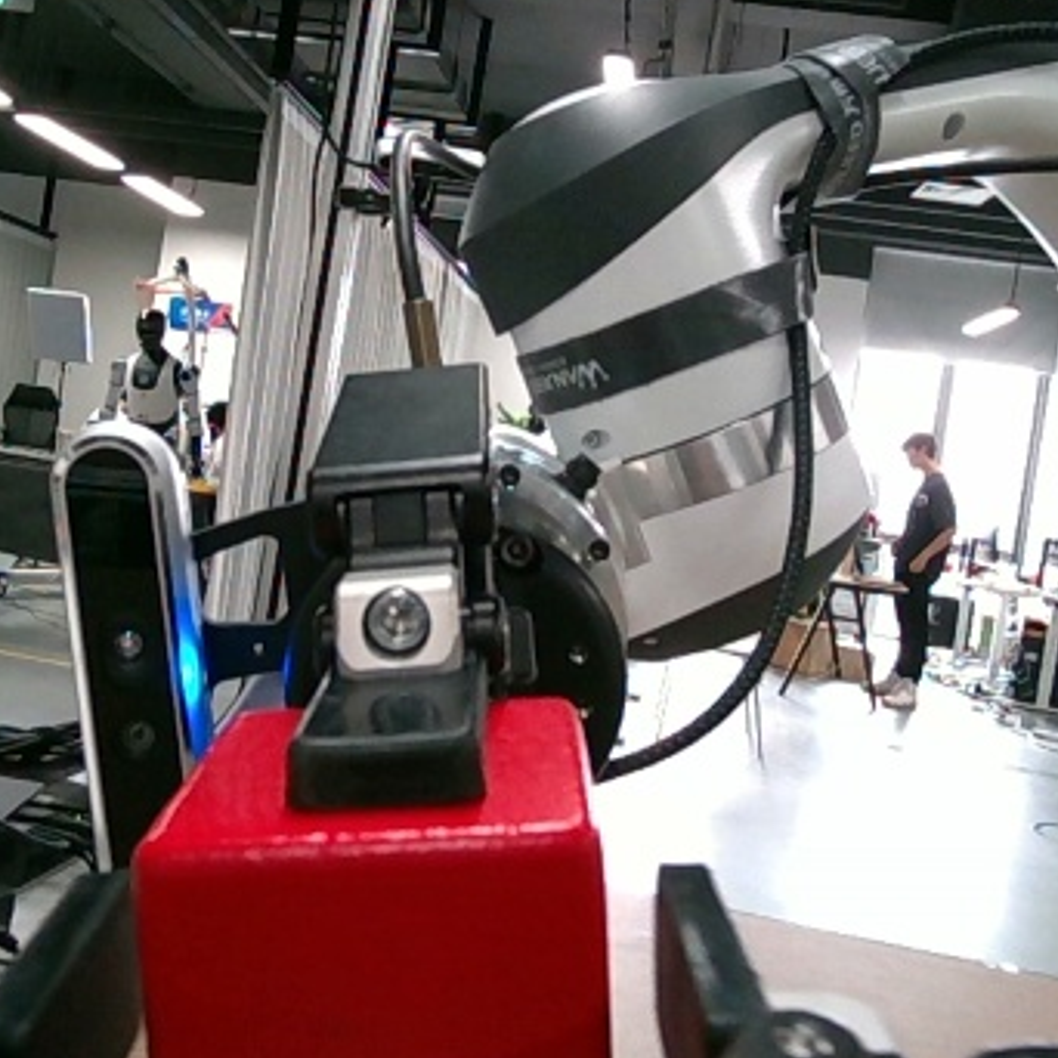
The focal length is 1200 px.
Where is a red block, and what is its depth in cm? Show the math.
Position in the image: (372, 982)
Endpoints: (142, 961), (606, 943)
Apparent size = √((606 - 142)² + (961 - 943)²) = 464 px
True size ≈ 5.3 cm
Depth = focal length × true size / apparent size = 1200 × 5.3 / 464 = 13.7 cm
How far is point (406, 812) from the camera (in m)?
0.14
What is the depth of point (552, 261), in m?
0.40
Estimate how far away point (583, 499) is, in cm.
37.4
